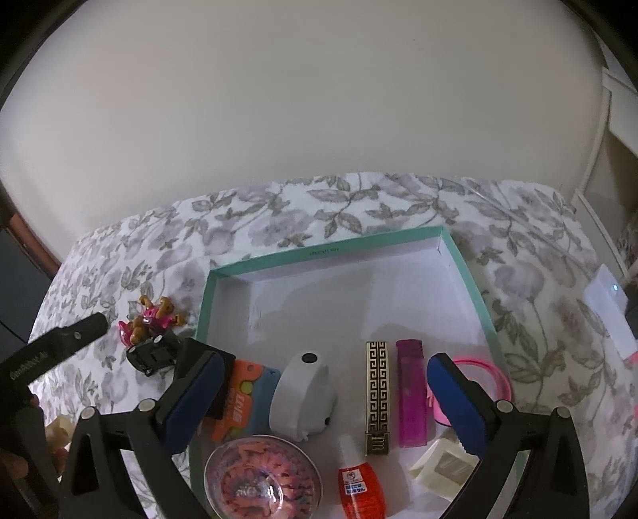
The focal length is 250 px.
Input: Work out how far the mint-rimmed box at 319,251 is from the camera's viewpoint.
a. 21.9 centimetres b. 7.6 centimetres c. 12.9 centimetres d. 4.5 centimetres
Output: a. 21.9 centimetres
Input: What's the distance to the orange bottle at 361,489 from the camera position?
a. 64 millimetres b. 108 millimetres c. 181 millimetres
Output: b. 108 millimetres
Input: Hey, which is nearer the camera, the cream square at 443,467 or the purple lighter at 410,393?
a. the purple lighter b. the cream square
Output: b. the cream square
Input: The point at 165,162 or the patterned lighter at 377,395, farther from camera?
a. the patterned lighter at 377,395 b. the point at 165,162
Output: b. the point at 165,162
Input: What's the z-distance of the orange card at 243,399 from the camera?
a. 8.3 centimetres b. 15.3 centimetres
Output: b. 15.3 centimetres
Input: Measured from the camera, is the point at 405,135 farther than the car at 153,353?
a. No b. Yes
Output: b. Yes
